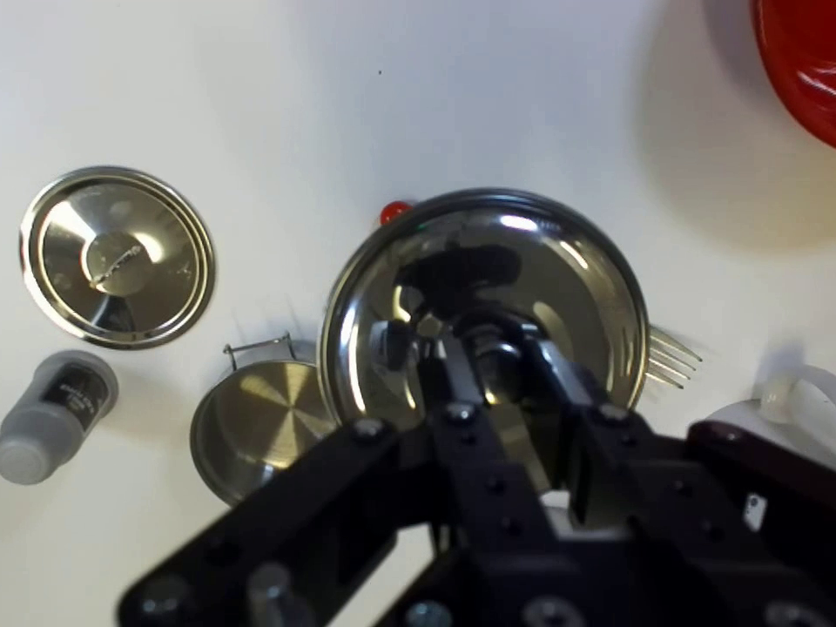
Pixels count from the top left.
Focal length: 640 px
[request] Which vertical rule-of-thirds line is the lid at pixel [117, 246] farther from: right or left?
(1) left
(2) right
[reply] (2) right
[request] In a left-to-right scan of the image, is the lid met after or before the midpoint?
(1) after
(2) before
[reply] (2) before
